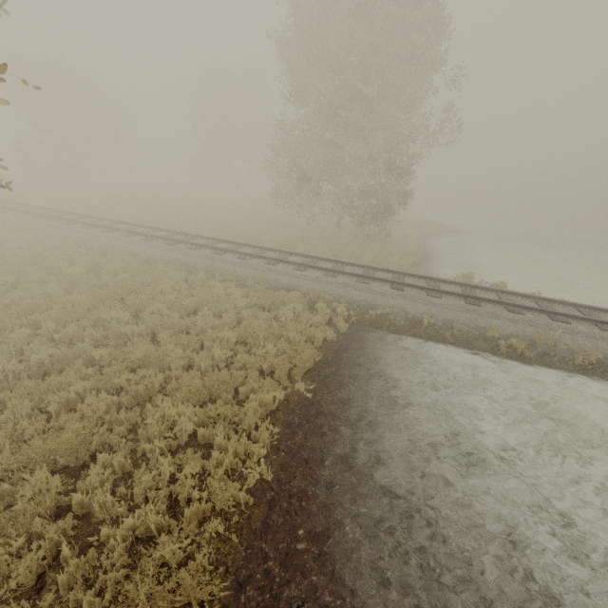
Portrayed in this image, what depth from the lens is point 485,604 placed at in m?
3.93

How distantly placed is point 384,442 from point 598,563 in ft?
11.1

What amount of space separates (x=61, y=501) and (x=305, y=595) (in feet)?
12.0

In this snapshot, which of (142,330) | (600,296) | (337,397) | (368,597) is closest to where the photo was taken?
(368,597)

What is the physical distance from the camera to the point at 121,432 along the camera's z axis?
558cm

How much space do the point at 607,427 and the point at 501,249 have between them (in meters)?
23.2

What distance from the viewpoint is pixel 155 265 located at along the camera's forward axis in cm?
1268

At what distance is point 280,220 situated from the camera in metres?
26.2

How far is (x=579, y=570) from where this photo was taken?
4.44 m

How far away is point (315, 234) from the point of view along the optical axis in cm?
2273

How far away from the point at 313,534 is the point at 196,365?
438cm

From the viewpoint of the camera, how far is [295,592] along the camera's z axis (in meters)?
3.80

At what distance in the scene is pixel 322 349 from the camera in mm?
8961

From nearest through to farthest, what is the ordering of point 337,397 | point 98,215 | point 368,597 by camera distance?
point 368,597 → point 337,397 → point 98,215

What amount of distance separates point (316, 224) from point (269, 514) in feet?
78.2

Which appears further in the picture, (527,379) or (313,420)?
(527,379)

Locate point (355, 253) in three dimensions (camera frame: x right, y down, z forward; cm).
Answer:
(310, -305, 1822)

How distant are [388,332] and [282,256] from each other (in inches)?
267

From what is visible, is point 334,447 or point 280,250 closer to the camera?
point 334,447
